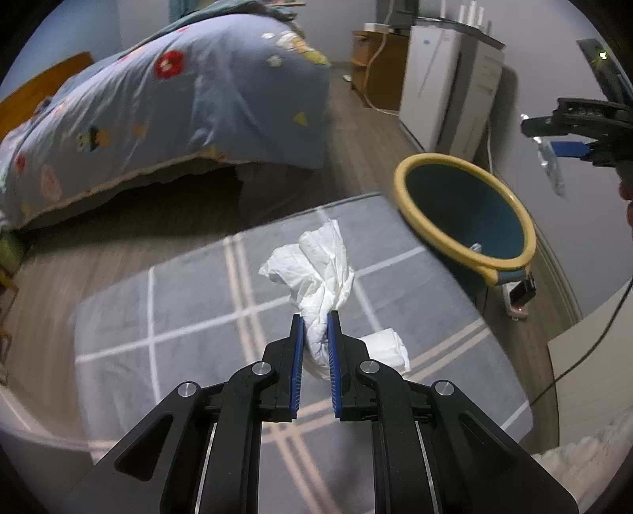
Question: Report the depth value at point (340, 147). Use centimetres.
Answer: Approximately 87.7 centimetres

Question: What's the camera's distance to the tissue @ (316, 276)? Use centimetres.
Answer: Approximately 13.4 centimetres

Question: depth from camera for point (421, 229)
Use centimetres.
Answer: Approximately 27.6 centimetres

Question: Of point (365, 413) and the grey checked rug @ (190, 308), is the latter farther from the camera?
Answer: Yes

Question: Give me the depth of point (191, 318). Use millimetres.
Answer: Approximately 240 millimetres

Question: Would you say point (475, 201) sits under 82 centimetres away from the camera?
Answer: Yes

